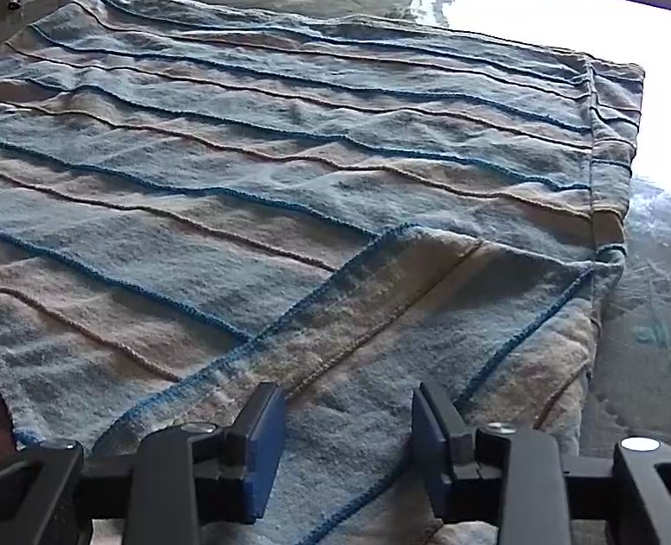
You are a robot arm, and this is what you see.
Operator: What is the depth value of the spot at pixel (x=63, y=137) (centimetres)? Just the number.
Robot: 30.8
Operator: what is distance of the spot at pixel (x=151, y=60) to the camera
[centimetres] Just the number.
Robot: 38.6
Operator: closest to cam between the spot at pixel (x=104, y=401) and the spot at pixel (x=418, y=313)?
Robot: spot at pixel (x=104, y=401)
